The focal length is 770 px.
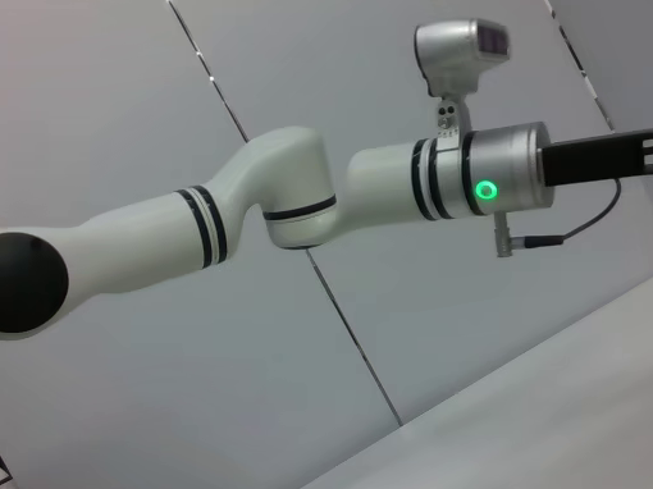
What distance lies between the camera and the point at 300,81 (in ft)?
2.95

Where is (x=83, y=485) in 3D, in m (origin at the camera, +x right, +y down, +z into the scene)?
(-0.263, 0.263, 0.853)

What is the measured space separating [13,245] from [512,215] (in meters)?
0.62

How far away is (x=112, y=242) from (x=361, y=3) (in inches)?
20.45

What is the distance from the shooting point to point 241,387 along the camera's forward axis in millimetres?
884

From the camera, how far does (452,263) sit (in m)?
0.93

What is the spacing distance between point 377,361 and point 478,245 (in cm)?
18.6

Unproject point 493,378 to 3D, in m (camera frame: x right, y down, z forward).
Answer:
(0.196, 0.157, 0.905)

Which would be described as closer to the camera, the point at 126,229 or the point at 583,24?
the point at 126,229

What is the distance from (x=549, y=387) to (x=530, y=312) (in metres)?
0.17

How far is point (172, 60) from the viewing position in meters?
0.88

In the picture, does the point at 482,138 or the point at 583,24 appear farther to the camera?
the point at 583,24

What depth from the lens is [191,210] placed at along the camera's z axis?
0.54m

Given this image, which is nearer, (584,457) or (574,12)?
(584,457)

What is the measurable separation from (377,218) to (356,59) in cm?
37.6

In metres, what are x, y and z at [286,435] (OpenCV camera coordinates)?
(-0.046, 0.220, 0.890)

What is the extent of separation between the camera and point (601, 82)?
0.92 meters

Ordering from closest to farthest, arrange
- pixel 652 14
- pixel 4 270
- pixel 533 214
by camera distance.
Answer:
pixel 4 270 → pixel 652 14 → pixel 533 214

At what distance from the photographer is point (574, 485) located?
0.57 meters

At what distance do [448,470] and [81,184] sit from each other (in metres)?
0.49

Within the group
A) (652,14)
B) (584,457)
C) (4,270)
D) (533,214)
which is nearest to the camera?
(4,270)

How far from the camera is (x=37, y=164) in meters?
0.85

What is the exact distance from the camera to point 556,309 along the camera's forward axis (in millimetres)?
944
